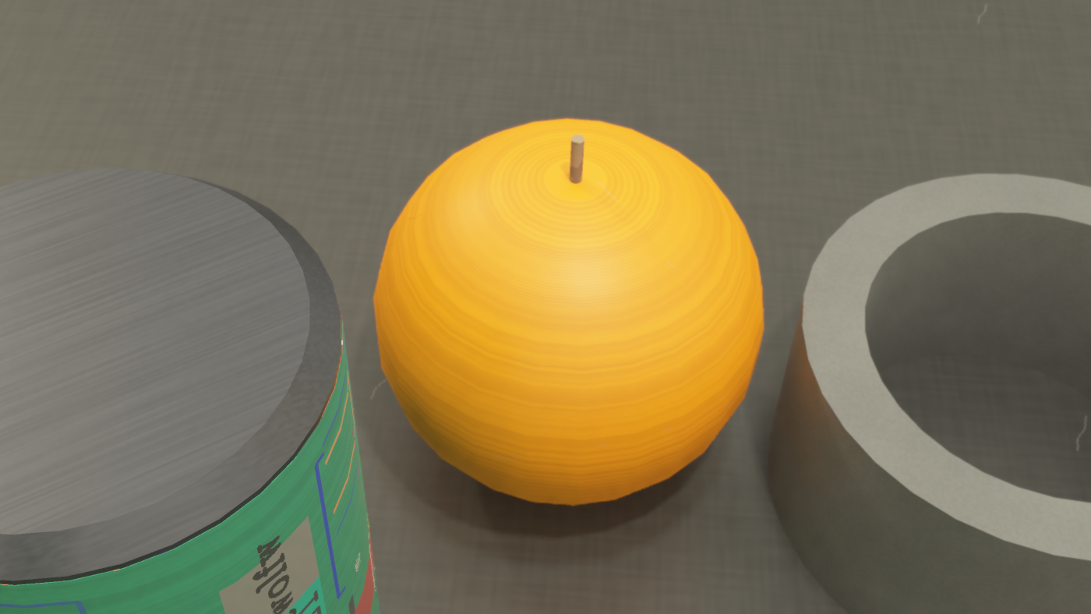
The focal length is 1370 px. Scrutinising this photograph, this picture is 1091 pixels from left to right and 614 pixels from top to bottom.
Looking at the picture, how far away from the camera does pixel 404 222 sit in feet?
0.905

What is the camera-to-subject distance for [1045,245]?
30.5 cm

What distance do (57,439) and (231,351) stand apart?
0.025 m

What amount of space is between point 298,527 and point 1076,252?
7.64 inches

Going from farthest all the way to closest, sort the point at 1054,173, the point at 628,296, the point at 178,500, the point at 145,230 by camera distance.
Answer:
the point at 1054,173
the point at 628,296
the point at 145,230
the point at 178,500

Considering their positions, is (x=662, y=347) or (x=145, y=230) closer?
(x=145, y=230)

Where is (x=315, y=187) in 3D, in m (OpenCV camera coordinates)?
(-0.062, -0.032, 0.369)

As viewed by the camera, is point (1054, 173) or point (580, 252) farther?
point (1054, 173)

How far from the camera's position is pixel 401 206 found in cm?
36.5

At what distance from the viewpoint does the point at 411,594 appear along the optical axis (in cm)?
28.6

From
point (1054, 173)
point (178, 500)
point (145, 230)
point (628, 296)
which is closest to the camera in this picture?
point (178, 500)

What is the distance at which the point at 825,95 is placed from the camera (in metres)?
0.400

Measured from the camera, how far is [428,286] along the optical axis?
0.260 metres

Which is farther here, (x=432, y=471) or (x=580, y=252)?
(x=432, y=471)

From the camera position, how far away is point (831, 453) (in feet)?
0.874

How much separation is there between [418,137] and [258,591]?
21.2 centimetres

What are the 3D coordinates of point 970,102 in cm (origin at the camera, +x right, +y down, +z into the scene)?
(12.4, -6.0, 40.0)

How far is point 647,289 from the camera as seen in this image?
253 mm

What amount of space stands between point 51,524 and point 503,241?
110 millimetres

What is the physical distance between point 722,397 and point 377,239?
0.404 feet

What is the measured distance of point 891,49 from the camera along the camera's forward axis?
1.364 ft

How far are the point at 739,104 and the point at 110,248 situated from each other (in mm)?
236

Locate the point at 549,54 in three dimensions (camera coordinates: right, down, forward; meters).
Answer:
(0.001, -0.075, 0.410)
